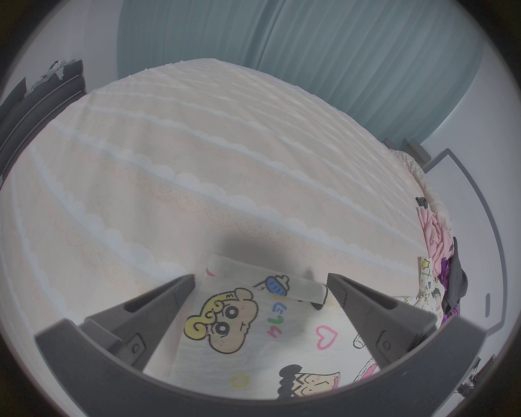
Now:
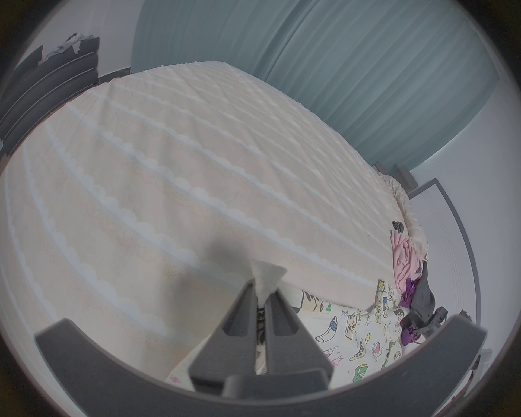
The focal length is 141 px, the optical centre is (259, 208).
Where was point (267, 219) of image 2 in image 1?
[287, 205]
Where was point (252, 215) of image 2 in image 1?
[265, 202]
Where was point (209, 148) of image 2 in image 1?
[199, 128]
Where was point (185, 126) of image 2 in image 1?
[169, 111]
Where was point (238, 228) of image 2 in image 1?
[247, 222]
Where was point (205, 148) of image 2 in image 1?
[193, 128]
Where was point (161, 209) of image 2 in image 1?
[134, 208]
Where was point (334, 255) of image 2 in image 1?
[375, 243]
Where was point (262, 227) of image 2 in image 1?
[281, 216]
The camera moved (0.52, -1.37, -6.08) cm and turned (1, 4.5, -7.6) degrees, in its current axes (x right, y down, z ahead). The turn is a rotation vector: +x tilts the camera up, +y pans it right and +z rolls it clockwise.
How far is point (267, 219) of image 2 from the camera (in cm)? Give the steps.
In image 1: (287, 205)
Lens distortion: small
Without the rotation = (287, 205) rotated by (-1, -4.5, 7.6) degrees = (276, 210)
Shift in x = 276 - 267 = 9 px, too small to triangulate
Depth by eye ≈ 20.9 cm
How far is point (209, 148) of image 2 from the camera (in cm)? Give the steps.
In image 1: (199, 128)
Lens distortion: too large to triangulate
Depth by eye ≈ 22.5 cm
